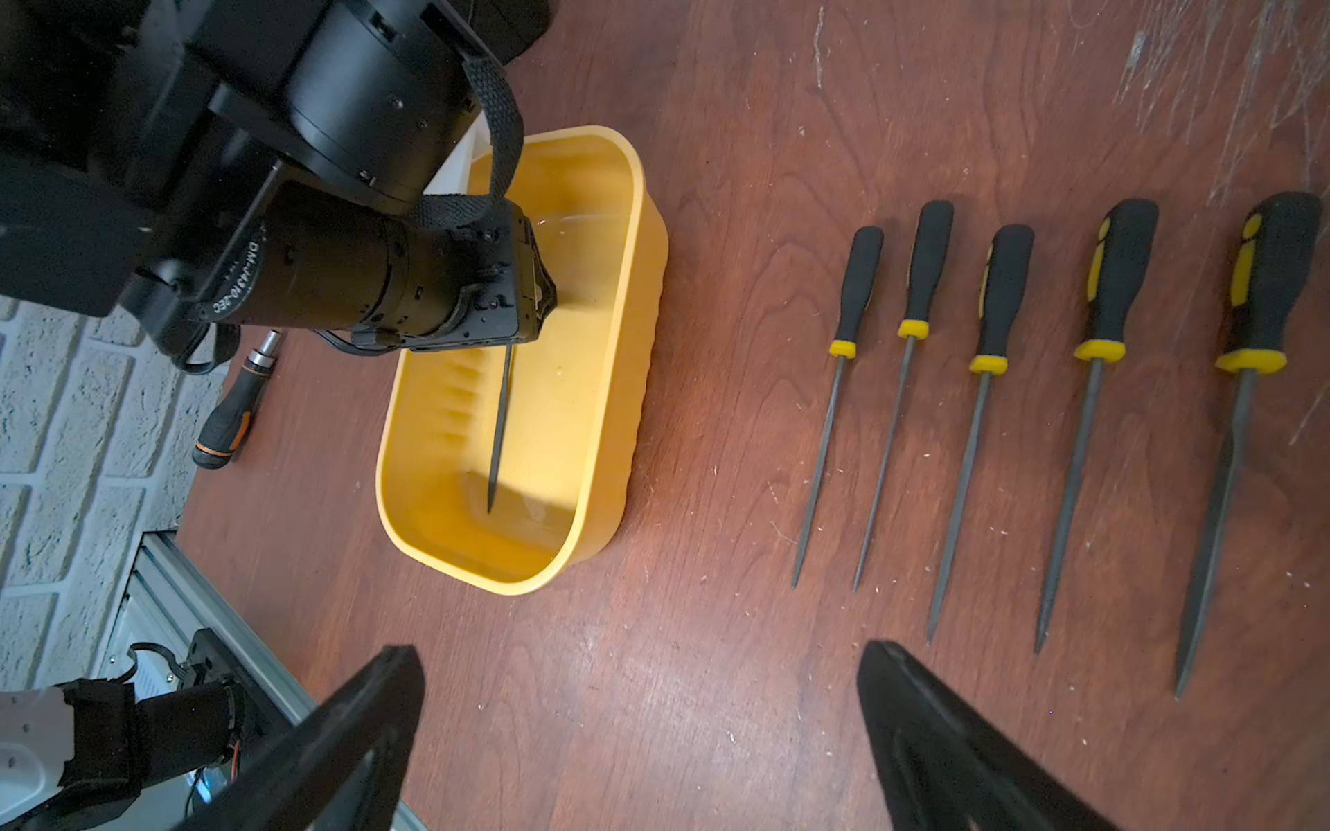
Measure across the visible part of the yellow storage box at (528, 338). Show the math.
Real span ≈ 24.0 cm
Opposite edges: (480, 586), (570, 129)
Span in the image = √((570 − 480)² + (586 − 129)²) = 466 px
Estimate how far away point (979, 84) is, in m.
0.231
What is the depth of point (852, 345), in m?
0.228
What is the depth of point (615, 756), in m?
0.263
